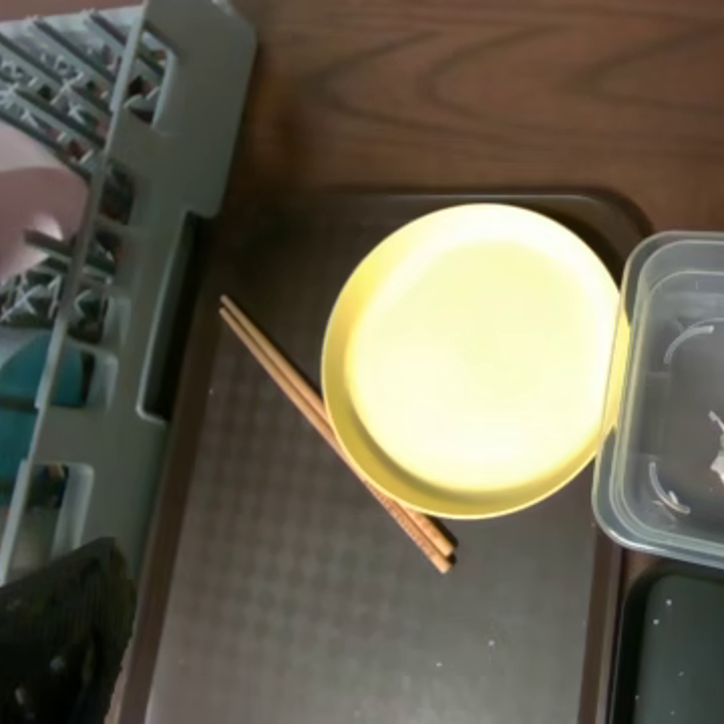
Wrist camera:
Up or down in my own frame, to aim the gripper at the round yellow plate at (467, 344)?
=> Down
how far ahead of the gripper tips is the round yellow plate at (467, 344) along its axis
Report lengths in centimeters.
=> About 29.6 centimetres
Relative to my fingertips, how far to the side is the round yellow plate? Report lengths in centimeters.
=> Right by 1.1 centimetres
